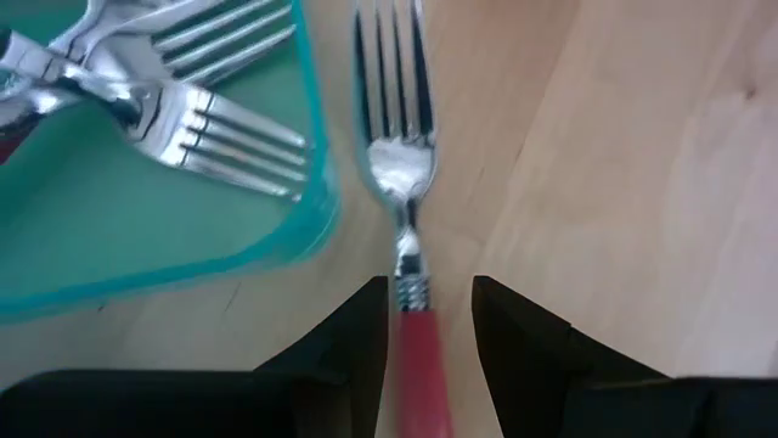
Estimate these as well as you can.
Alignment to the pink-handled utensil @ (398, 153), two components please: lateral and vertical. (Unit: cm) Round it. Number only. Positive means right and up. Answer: -1, 3
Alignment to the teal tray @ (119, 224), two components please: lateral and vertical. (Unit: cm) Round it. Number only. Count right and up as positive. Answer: -10, 1
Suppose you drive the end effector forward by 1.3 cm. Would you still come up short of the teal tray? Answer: Yes
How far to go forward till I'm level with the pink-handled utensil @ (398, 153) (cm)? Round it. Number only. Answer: 3
